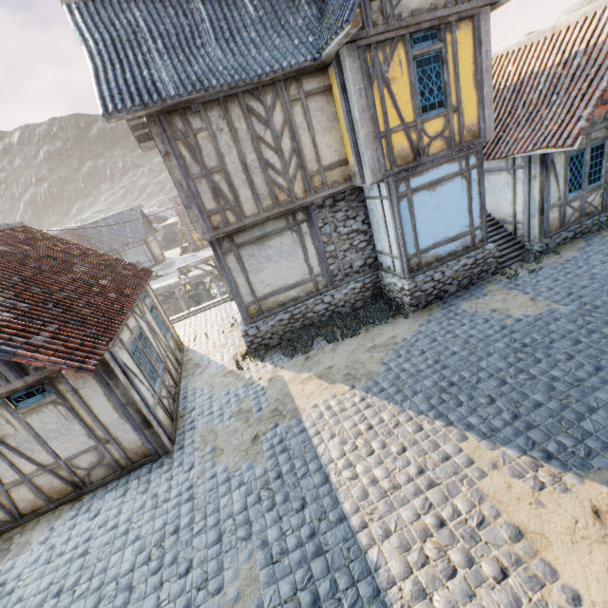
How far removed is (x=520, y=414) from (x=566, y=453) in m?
0.85

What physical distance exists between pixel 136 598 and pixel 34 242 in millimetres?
9814

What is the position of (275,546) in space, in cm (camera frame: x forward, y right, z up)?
(470, -45, -375)

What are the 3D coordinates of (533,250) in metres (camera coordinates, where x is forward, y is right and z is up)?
(10.24, 7.73, 1.81)

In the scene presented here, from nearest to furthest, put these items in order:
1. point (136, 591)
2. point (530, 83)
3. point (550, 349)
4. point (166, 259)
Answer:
point (136, 591)
point (550, 349)
point (530, 83)
point (166, 259)

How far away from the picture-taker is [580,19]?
8.46 meters

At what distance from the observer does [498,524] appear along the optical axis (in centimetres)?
411

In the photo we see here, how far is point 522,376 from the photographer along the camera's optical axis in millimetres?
6098

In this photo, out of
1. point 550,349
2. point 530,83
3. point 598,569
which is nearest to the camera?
point 598,569

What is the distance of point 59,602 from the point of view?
492 cm

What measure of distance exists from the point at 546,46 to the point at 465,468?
12259mm

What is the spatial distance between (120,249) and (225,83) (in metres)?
30.7

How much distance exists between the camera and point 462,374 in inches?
260

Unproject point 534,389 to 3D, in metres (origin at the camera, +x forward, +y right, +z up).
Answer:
(5.77, 4.37, -1.61)

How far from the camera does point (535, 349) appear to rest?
261 inches

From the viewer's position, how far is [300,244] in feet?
31.0

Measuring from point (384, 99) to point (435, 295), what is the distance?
5.54m

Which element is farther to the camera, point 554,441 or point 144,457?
point 144,457

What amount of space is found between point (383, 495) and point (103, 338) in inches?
235

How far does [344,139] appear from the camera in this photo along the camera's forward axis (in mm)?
8219

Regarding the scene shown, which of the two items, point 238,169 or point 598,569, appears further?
point 238,169

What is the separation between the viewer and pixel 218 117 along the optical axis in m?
7.21

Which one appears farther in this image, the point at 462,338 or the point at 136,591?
the point at 462,338
